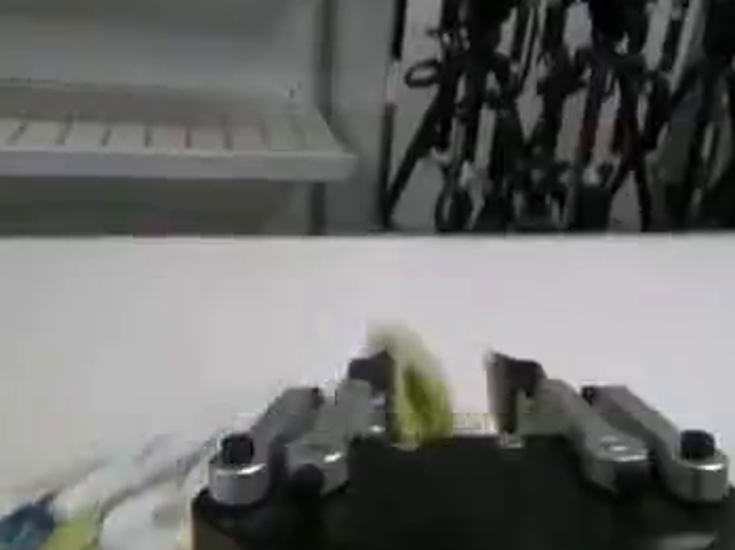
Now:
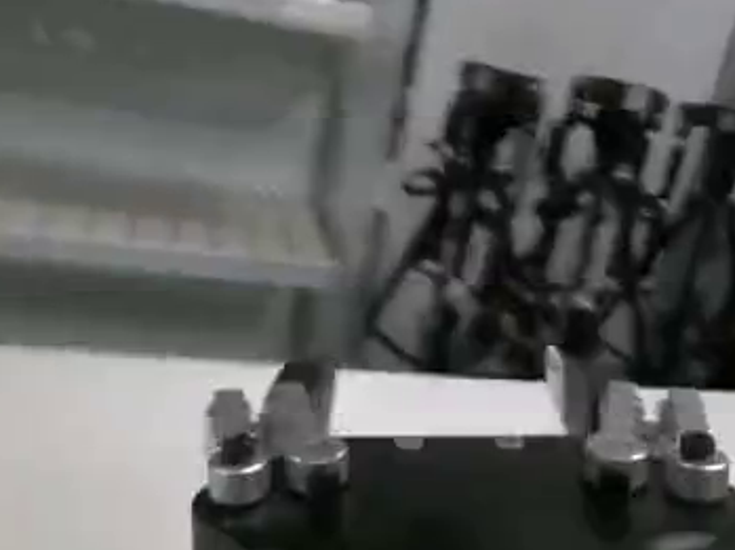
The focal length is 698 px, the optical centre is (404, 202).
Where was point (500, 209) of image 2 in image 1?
[503, 92]
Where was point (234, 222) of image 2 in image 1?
[244, 125]
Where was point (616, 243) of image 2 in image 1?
[618, 119]
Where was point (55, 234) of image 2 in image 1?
[74, 149]
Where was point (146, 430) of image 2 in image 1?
[203, 301]
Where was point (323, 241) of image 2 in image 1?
[335, 136]
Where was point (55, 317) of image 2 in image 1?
[80, 234]
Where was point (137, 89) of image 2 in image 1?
[130, 1]
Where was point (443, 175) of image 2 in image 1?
[443, 64]
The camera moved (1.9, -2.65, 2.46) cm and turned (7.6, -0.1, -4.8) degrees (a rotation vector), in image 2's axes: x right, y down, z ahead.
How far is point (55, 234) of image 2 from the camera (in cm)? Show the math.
In image 1: (74, 149)
Lens distortion: small
Without the rotation = (74, 149) rotated by (-7.6, 0.1, 4.8) degrees = (78, 214)
Disparity in x = 78 - 55 = 23 px
Pixels from centre = 78 - 404 = -326 px
Depth = (focal length · move right - pixels from centre · move ahead) / disparity = (698 · 1.9 - (-326) · 2.46) / 23 = (1326.2 - (-801.96)) / 23 = 2128.16 / 23 = 92.5 cm
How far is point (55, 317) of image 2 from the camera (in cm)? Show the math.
In image 1: (80, 234)
Lens distortion: small
Without the rotation = (80, 234) rotated by (-7.6, 0.1, 4.8) degrees = (72, 300)
Disparity in x = 72 - 55 = 17 px
Pixels from centre = 72 - 404 = -332 px
Depth = (focal length · move right - pixels from centre · move ahead) / disparity = (698 · 1.9 - (-332) · 2.46) / 17 = (1326.2 - (-816.72)) / 17 = 2142.92 / 17 = 126.1 cm
